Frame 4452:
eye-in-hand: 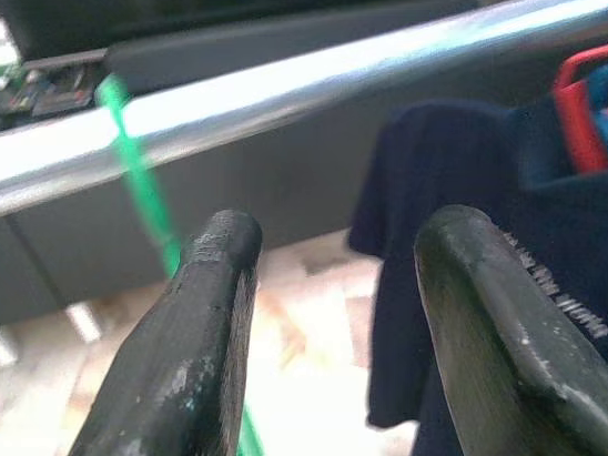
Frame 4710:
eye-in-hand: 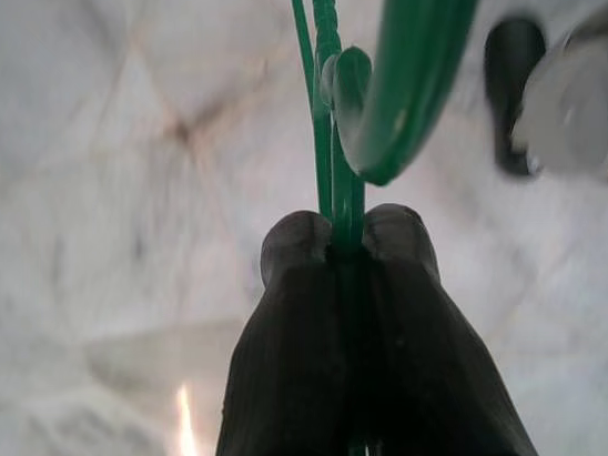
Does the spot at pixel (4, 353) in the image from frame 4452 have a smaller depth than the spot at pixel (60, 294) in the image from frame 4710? No.
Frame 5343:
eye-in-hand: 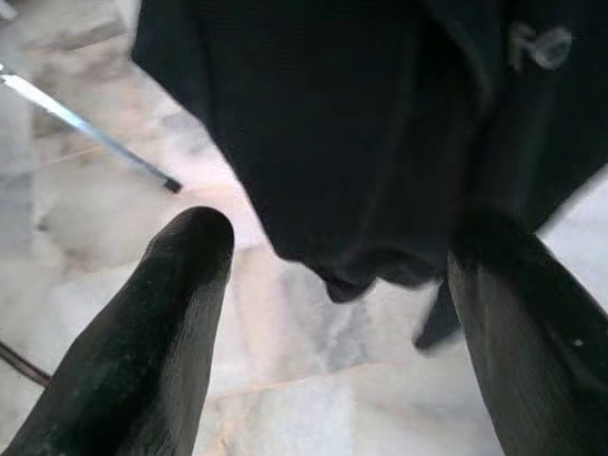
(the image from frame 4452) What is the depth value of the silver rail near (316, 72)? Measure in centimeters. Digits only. 15.0
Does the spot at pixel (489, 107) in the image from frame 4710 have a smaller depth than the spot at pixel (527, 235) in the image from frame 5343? No.
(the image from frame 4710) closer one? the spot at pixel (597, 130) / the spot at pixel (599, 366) spot at pixel (597, 130)
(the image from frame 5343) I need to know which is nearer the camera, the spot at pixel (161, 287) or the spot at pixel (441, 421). spot at pixel (161, 287)
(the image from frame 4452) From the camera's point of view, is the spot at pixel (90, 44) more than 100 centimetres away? No.
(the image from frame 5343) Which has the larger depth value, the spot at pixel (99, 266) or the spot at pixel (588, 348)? spot at pixel (99, 266)
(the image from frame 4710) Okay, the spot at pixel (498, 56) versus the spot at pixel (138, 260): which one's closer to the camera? spot at pixel (498, 56)
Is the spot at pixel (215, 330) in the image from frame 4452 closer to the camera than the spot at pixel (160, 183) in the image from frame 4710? Yes.
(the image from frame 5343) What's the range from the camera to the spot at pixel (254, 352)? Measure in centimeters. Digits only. 75.4
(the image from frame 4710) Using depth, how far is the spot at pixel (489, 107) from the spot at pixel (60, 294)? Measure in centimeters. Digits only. 79.0
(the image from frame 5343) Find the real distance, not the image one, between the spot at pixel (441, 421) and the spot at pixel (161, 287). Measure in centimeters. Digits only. 68.7
